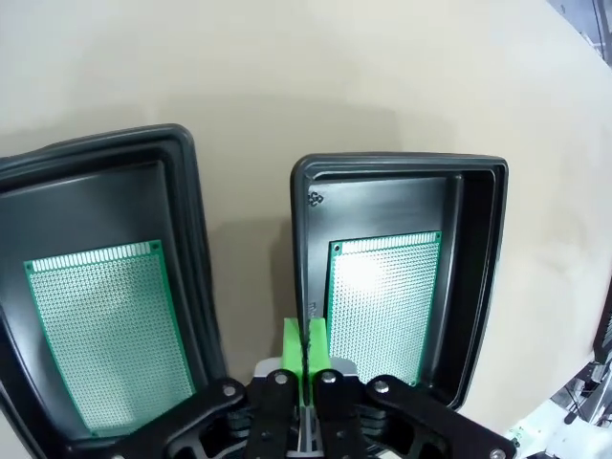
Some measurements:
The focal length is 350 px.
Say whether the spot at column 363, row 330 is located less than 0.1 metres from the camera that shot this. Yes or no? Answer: No.
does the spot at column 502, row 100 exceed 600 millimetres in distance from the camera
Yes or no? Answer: No.
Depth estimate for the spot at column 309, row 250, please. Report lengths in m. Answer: 0.151 metres from the camera.
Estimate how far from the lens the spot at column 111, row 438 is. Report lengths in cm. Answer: About 17.0 centimetres from the camera.
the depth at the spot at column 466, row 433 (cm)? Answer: Estimated at 7.8 centimetres.
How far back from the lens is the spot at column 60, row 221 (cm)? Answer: It's roughly 14.2 centimetres from the lens.
